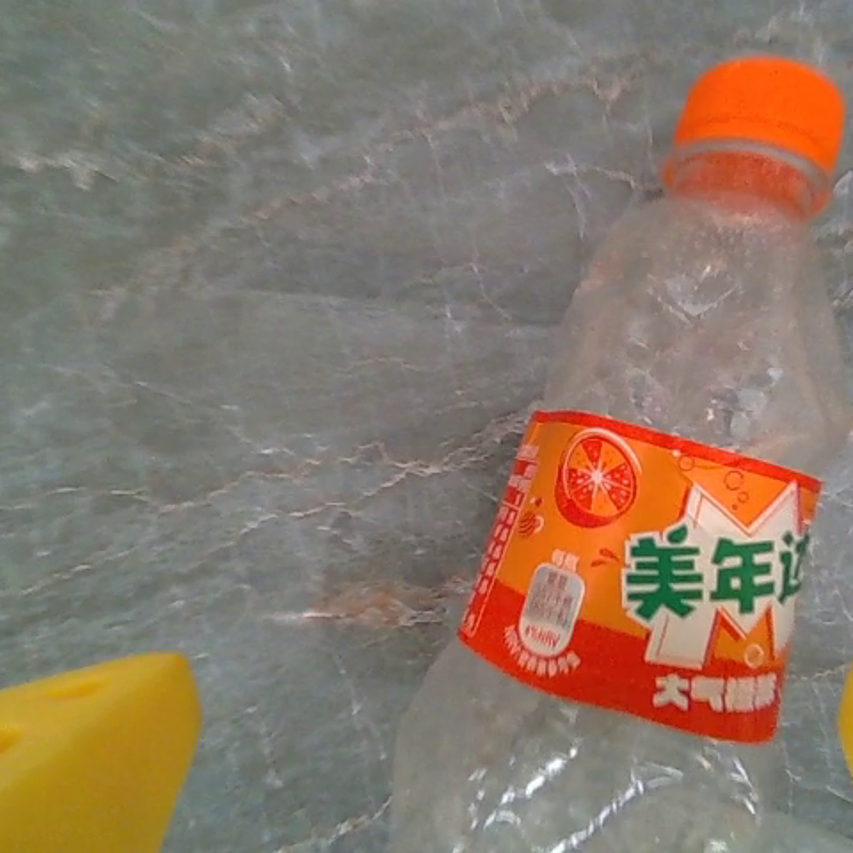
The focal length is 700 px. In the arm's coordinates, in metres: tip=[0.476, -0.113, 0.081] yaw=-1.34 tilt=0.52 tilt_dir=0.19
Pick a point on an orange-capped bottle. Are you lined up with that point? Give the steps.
Orange-capped bottle: pixel (597, 711)
Going straight down, the gripper lands at: (516, 667)
Offset right in the image ≈ 0.012 m
Offset up in the image ≈ -0.007 m
Image right, in the arm's axes = (cos(yaw), sin(yaw)) = (cos(-1.34), sin(-1.34)) = (0.229, -0.973)
Image up, in the arm's axes = (-sin(yaw), cos(yaw)) = (0.973, 0.229)
Move = offset right * image right + offset up * image up = 0.012 * (0.229, -0.973) + (-0.007) * (0.973, 0.229) = (-0.004, -0.013) m
New position = tip + move = (0.476, -0.113) + (-0.004, -0.013) = (0.472, -0.126) m
Length of the move = sqrt((-0.004)^2 + (-0.013)^2) = 0.014 m
Lined up (within 0.02 m)? 0.014 < 0.02, so yes
